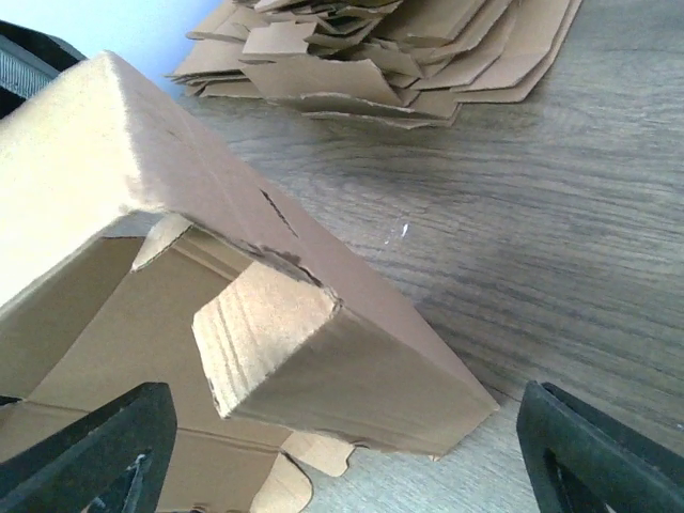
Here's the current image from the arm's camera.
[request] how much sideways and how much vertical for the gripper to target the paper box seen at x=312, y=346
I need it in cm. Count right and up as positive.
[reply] [-0.9, 0.5]
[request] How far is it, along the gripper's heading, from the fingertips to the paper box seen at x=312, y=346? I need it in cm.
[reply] 1.5
